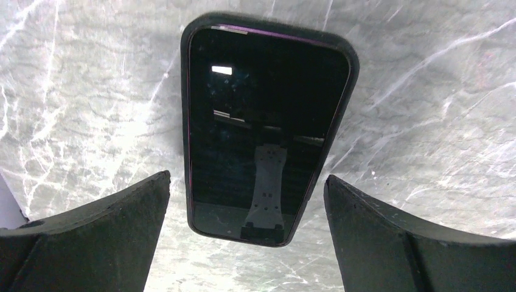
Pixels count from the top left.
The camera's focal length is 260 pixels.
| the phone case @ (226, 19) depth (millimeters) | 110 |
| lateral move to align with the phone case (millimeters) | left: 7 |
